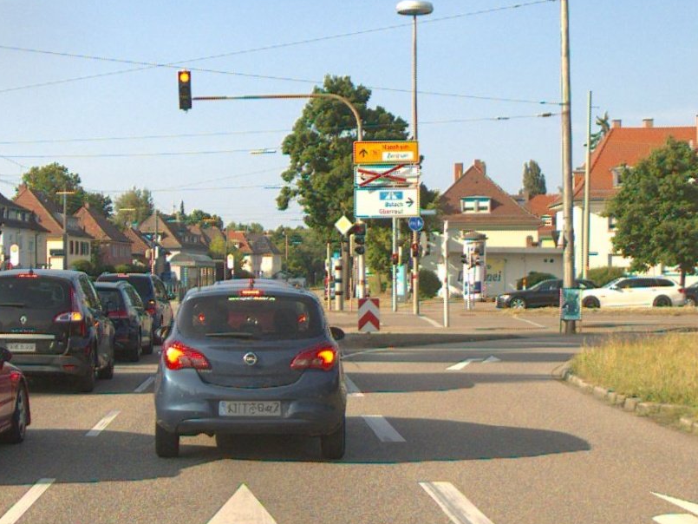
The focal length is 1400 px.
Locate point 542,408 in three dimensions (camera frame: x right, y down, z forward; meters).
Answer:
(2.43, 1.76, 17.89)

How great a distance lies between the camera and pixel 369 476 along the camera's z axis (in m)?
11.3

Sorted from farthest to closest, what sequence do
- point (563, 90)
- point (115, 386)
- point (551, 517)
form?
1. point (563, 90)
2. point (115, 386)
3. point (551, 517)

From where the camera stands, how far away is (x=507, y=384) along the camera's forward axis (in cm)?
2142

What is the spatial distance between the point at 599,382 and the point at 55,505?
13113 mm

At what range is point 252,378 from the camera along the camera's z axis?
11.9m

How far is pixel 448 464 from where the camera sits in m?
12.2

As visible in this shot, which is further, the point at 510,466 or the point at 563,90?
the point at 563,90

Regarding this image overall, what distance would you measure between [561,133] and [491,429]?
2773 cm

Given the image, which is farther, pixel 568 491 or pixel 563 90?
pixel 563 90

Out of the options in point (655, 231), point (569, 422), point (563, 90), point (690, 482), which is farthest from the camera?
point (655, 231)

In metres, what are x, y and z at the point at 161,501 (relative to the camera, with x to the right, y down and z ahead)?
(-1.31, 1.61, 9.76)

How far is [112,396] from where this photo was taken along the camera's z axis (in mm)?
18338

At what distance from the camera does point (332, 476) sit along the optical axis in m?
11.1

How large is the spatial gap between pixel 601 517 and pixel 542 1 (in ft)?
112

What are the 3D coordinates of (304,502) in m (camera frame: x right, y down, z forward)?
(-0.31, 1.58, 9.63)

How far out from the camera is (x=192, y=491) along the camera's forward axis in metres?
10.1

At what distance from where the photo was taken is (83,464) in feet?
37.9

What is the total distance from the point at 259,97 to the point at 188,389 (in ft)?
105

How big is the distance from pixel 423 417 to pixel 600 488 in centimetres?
532

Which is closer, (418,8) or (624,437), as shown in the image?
(624,437)

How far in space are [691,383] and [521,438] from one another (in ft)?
17.5

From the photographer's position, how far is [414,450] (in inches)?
515
